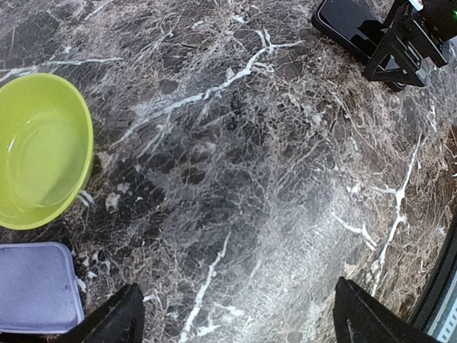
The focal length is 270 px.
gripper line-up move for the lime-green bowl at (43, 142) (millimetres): 161 to the left, then 26 up
